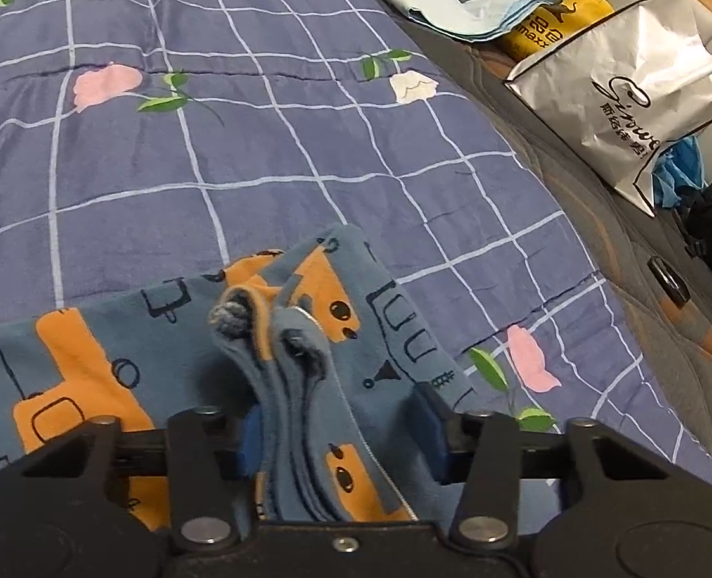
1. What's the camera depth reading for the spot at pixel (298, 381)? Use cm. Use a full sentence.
Seen from the camera, the spot at pixel (298, 381) lies at a depth of 14.5cm.
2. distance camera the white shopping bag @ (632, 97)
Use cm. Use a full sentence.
The scene depth at the white shopping bag @ (632, 97) is 57.1cm.
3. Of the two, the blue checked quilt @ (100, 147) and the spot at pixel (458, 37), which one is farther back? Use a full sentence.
Ranking the blue checked quilt @ (100, 147) and the spot at pixel (458, 37) by depth, the farther comes out as the spot at pixel (458, 37).
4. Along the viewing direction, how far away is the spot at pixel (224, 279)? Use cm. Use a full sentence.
The camera sees the spot at pixel (224, 279) at a depth of 17.0cm.
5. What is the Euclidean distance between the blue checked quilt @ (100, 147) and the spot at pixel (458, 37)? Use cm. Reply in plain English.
Straight-line distance, the blue checked quilt @ (100, 147) to the spot at pixel (458, 37): 74.8cm.
